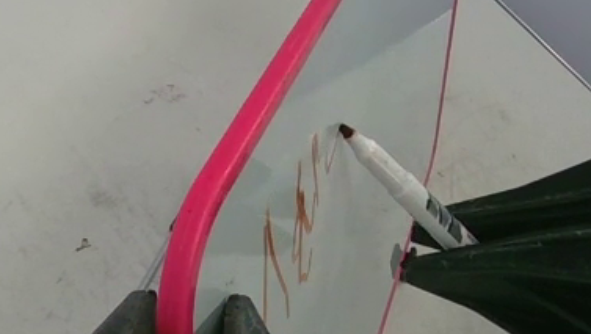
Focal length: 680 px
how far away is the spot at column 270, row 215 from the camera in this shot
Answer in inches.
Close to 6 in.
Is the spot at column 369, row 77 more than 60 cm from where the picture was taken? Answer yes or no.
No
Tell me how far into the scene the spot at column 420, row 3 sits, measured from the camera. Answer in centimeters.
About 31 cm from the camera.
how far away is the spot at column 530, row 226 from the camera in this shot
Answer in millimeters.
About 249 mm from the camera.
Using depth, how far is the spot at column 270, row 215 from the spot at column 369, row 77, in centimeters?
Roughly 9 cm in a straight line.
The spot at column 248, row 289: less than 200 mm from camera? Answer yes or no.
Yes
